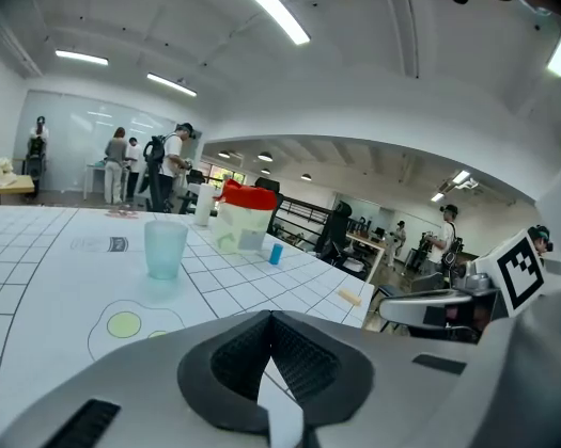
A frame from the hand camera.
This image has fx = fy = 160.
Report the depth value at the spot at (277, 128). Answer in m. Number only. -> 3.033
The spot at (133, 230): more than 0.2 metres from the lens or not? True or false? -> True
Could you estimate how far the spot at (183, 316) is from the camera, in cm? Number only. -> 19.3
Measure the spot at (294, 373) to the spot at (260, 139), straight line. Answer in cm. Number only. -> 400.4
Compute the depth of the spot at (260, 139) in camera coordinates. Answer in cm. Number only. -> 348.2
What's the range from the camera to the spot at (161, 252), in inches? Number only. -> 9.5
